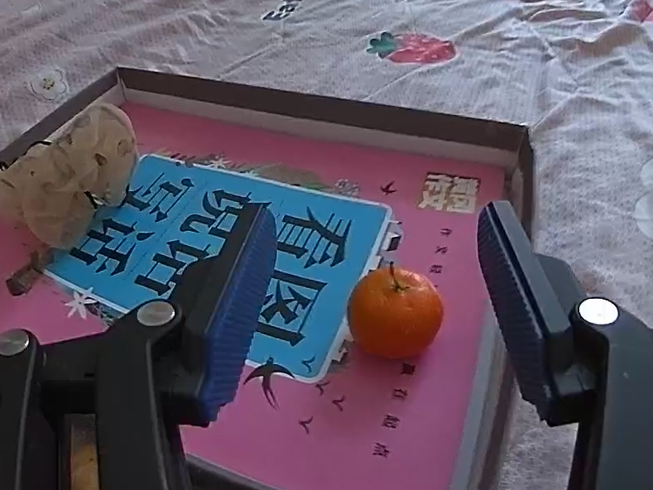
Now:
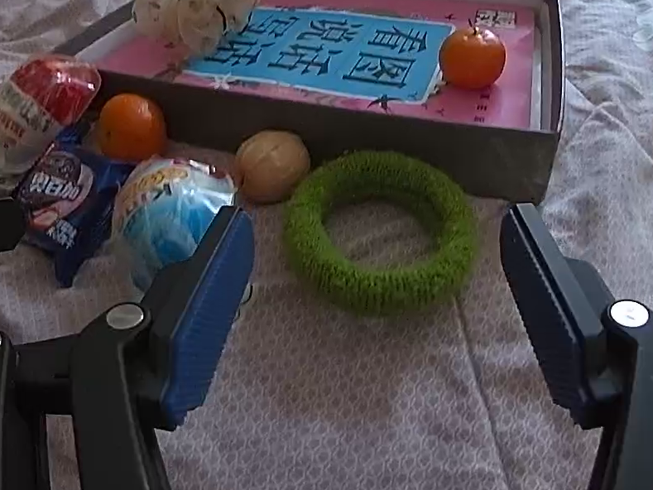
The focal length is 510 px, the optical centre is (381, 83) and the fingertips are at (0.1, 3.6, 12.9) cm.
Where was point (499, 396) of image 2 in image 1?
out of view
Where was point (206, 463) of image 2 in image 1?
out of view
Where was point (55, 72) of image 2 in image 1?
out of view
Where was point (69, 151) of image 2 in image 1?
out of view
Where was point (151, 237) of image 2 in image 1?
out of view
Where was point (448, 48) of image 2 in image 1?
[359, 306]
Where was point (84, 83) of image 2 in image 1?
out of view
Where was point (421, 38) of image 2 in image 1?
[341, 236]
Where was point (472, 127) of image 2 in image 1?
out of view
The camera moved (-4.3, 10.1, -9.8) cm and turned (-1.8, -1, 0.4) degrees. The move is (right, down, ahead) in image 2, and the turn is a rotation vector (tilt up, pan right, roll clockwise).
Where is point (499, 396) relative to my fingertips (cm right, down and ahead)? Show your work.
In image 1: out of view, so can't triangulate
Depth by eye ≈ 14.1 cm
Right of the camera ≈ 3.9 cm
Down from the camera ≈ 10.2 cm
Offset = (right, down, depth) - fingertips = (3.9, 10.2, 14.1) - (0.1, 3.6, 12.9) = (3.8, 6.6, 1.2) cm
Would the fingertips close on that exact spot? no
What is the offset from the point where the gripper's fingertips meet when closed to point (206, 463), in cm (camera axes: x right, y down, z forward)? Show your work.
In image 1: out of view, so can't triangulate
Depth by eye ≈ 11.7 cm
Right of the camera ≈ -5.4 cm
Down from the camera ≈ 11.7 cm
Offset = (right, down, depth) - fingertips = (-5.4, 11.7, 11.7) - (0.1, 3.6, 12.9) = (-5.5, 8.1, -1.2) cm
Would the fingertips close on that exact spot? no
